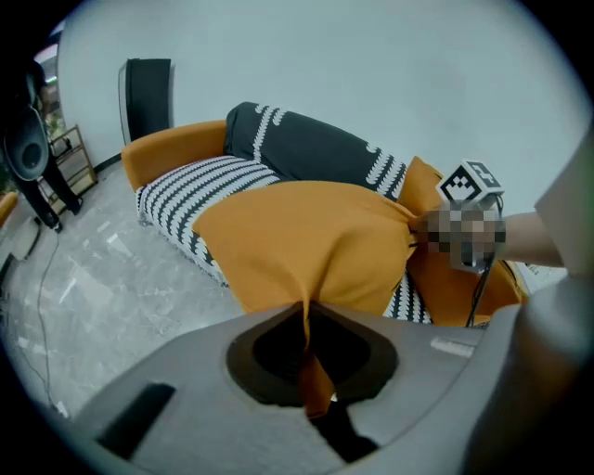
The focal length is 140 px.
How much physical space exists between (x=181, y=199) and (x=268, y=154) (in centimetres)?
49.1

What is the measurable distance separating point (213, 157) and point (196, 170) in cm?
22.4

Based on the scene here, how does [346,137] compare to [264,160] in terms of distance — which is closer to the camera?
[346,137]

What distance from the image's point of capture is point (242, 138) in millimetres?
672

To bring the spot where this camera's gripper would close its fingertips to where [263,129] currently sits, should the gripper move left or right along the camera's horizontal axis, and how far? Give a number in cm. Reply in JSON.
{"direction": "left", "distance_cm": 21.1}

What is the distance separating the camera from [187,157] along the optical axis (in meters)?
0.53

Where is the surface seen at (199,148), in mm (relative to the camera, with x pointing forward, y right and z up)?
(562, -530, 454)

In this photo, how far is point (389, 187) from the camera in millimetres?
572

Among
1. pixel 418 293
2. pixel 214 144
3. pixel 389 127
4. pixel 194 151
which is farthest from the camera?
pixel 214 144

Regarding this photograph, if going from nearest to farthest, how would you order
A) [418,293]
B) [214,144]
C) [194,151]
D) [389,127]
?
[418,293] → [389,127] → [194,151] → [214,144]

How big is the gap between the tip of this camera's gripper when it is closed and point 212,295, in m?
0.69

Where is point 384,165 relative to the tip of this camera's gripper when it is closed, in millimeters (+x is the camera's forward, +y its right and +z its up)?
(432, 367, 373)

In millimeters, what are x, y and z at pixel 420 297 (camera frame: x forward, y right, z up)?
(398, 436, -224)

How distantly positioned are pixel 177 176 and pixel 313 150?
0.62m

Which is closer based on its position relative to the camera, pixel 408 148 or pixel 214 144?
pixel 408 148

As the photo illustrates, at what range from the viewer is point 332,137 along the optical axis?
1.851ft

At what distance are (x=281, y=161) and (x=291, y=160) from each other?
58mm

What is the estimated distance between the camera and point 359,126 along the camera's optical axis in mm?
532

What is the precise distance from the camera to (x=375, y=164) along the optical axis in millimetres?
554

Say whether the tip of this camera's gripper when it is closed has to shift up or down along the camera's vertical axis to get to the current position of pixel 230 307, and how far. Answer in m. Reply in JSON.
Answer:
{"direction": "down", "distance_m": 0.283}

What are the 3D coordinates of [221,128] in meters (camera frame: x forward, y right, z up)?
(0.612, -0.452, 0.609)

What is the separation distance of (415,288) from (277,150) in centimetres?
87.4

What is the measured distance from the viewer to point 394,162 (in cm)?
52.7

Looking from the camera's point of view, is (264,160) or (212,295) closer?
(212,295)

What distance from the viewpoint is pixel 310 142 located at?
59.9 cm

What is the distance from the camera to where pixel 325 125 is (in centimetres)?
56.2

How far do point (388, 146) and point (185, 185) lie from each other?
2.943ft
